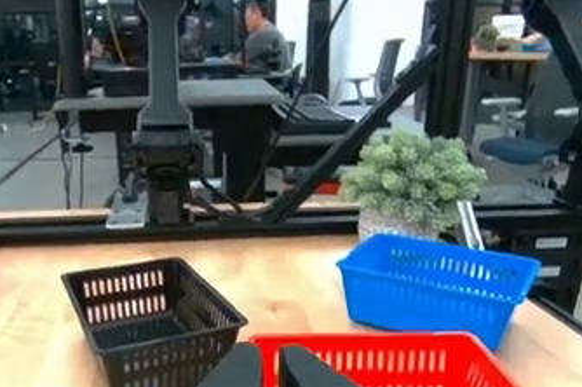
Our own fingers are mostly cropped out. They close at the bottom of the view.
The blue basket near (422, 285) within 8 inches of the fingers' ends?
Nope.

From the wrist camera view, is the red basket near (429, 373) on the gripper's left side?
Nope.

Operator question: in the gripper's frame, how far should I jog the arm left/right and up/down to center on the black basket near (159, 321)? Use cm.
Left by 6.1 centimeters, down by 16.5 centimeters.

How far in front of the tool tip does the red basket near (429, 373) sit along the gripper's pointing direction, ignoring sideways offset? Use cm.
24.2 centimeters.

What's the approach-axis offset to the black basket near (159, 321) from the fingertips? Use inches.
15.1 inches.

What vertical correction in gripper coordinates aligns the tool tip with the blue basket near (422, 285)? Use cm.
Down by 10.9 centimeters.

